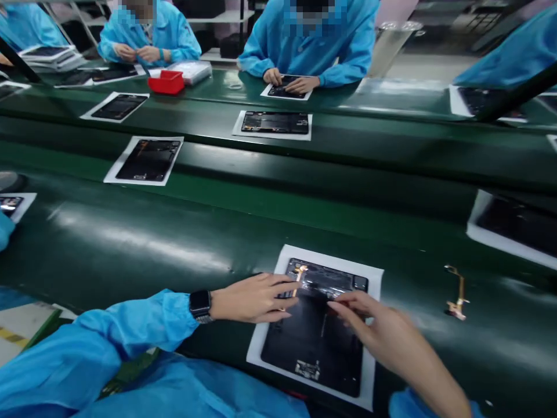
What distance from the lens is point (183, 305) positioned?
0.883ft

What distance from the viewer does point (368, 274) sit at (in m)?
0.433

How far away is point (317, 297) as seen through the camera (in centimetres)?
38.7

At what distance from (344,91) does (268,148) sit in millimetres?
542

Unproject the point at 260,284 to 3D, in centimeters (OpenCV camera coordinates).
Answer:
(-3.2, 17.9, 32.5)

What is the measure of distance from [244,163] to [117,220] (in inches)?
16.69

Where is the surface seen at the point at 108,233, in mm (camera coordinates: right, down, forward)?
(-418, 83, 350)

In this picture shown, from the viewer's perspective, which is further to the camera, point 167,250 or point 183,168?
point 183,168

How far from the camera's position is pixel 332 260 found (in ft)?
1.420

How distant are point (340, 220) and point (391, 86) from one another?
2.724ft

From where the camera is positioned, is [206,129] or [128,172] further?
[206,129]

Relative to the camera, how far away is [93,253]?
31.8cm

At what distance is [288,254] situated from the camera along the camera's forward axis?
1.374ft

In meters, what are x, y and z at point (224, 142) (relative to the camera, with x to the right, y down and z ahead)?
(-0.180, -0.299, 0.592)

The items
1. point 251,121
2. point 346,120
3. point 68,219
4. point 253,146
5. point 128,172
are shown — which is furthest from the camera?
point 346,120

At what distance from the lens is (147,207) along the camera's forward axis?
408 millimetres

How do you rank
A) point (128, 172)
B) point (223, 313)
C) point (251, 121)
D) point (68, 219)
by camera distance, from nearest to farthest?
point (223, 313) → point (68, 219) → point (128, 172) → point (251, 121)

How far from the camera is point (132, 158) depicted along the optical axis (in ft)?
1.585

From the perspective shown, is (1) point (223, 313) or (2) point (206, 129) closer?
(1) point (223, 313)

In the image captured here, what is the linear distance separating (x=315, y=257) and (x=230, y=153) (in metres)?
0.460

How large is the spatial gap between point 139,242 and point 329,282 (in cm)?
43.8

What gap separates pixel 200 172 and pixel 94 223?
1.138ft

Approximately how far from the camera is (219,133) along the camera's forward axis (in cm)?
60.9
